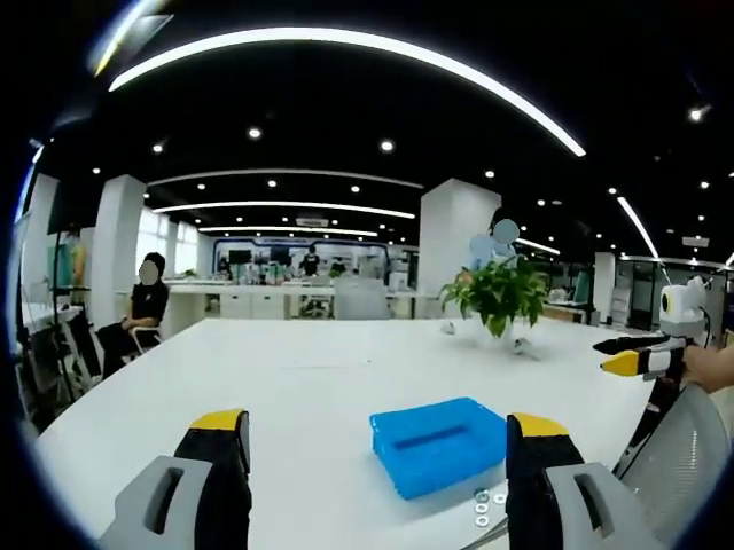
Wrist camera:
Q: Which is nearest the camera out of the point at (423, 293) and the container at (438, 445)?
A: the container at (438, 445)
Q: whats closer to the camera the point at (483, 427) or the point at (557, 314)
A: the point at (483, 427)
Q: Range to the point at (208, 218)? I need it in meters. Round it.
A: 5.0 meters
